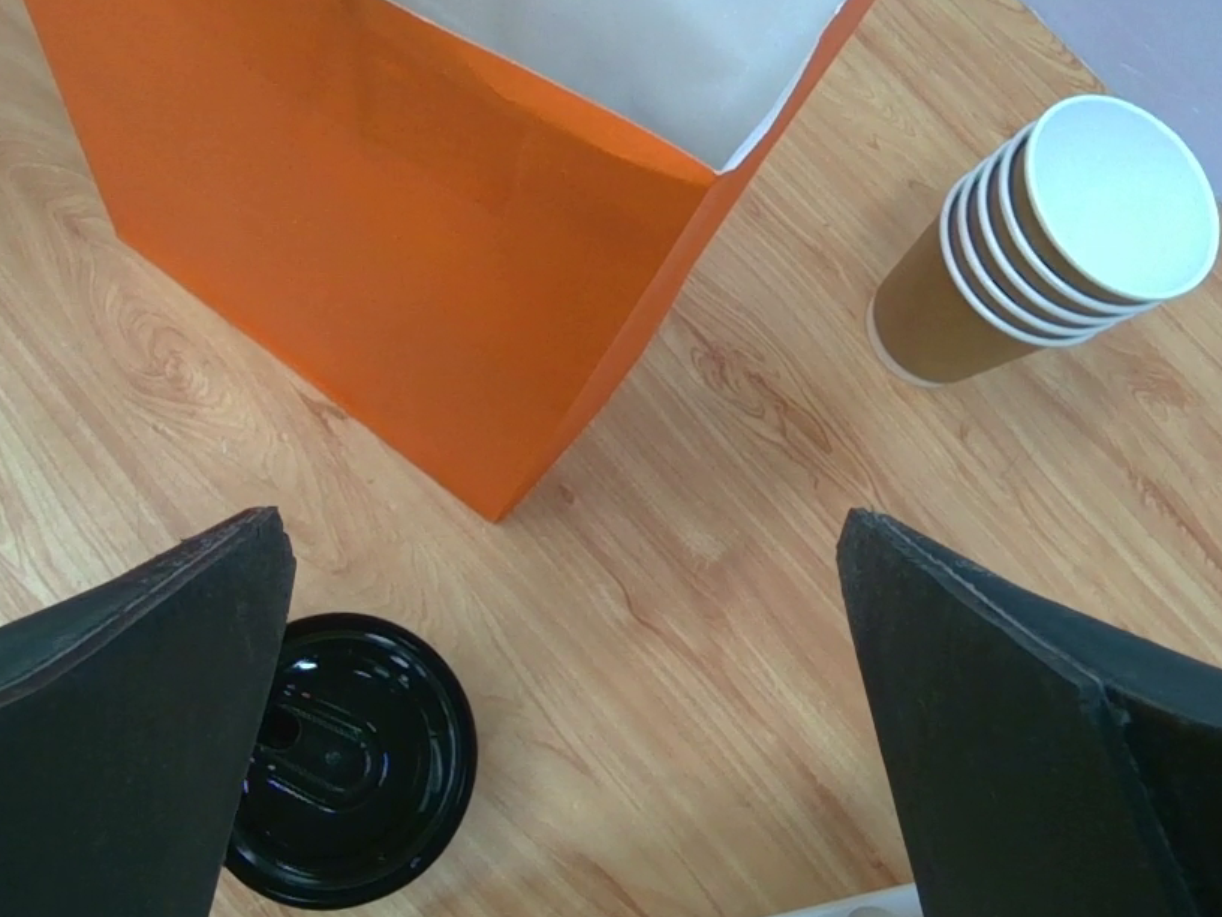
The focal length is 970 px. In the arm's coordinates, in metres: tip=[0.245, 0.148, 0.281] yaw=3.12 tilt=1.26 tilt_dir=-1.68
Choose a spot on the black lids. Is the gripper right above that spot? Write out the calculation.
Black lids: pixel (345, 752)
Where the gripper would land: (426, 676)
Offset right in the picture: about -0.025 m
Offset up in the picture: about -0.025 m
Picture right, in the arm's axes = (cos(yaw), sin(yaw)) = (cos(3.12), sin(3.12)) = (-1.000, 0.022)
Picture up, in the arm's axes = (-sin(yaw), cos(yaw)) = (-0.022, -1.000)
Move = offset right * picture right + offset up * picture up = -0.025 * (-1.000, 0.022) + (-0.025) * (-0.022, -1.000) = (0.026, 0.024) m
Goal = tip + move = (0.245, 0.148) + (0.026, 0.024) = (0.271, 0.172) m
Length of the move = sqrt(0.026^2 + 0.024^2) = 0.035 m
Lined up (within 0.02 m)? 0.035 >= 0.02, so no
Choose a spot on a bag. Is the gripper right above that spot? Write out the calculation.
Bag: pixel (390, 225)
Where the gripper would land: (426, 676)
Offset right in the picture: about -0.027 m
Offset up in the picture: about 0.102 m
Picture right, in the arm's axes = (cos(yaw), sin(yaw)) = (cos(3.12), sin(3.12)) = (-1.000, 0.022)
Picture up, in the arm's axes = (-sin(yaw), cos(yaw)) = (-0.022, -1.000)
Move = offset right * picture right + offset up * picture up = -0.027 * (-1.000, 0.022) + 0.102 * (-0.022, -1.000) = (0.025, -0.103) m
Goal = tip + move = (0.245, 0.148) + (0.025, -0.103) = (0.270, 0.045) m
Length of the move = sqrt(0.025^2 + (-0.103)^2) = 0.106 m
Lined up (within 0.02 m)? 0.106 >= 0.02, so no
